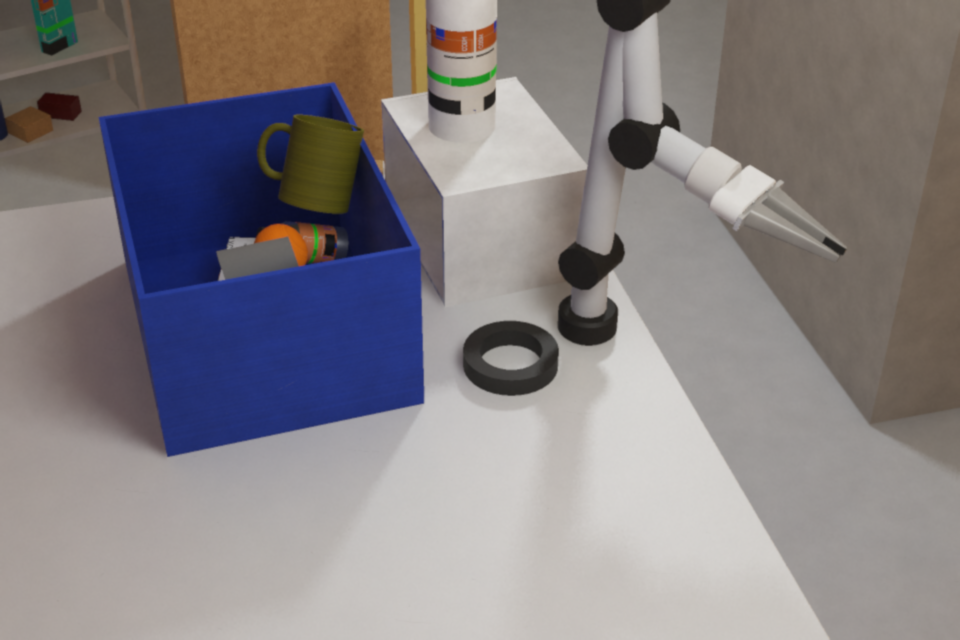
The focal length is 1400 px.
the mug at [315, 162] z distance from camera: 5.4 ft.
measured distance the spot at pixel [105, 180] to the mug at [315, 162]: 6.4 ft.
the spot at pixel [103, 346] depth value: 5.7 ft.
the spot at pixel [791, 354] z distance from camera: 9.6 ft.
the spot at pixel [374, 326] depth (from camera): 5.1 ft.
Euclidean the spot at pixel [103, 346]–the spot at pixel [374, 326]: 1.3 ft.
